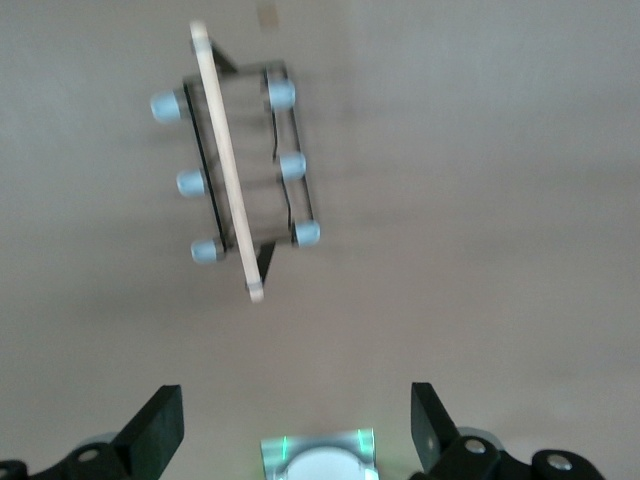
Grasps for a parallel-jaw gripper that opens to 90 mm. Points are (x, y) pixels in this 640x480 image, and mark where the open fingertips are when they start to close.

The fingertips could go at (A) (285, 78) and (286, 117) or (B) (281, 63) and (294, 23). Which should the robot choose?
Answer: A

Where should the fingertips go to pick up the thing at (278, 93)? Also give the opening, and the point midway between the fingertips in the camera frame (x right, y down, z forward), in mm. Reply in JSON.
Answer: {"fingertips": [[263, 111], [301, 85]], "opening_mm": 46, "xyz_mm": [-41, -146, 388]}

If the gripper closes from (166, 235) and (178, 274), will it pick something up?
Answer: No

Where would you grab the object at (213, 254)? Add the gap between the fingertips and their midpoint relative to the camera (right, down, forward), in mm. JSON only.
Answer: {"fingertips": [[203, 232], [212, 261]], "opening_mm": 42, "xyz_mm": [-155, 4, 523]}

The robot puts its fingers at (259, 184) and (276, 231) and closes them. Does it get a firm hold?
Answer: No

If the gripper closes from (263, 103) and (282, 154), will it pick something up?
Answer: No

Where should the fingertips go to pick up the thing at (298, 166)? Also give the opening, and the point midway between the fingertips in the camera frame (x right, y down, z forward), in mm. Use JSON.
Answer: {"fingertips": [[272, 158], [313, 171]], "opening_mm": 47, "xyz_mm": [-33, -87, 424]}

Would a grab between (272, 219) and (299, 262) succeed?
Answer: No

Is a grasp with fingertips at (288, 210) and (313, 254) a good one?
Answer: Yes

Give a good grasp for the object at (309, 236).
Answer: [[294, 218], [311, 245]]

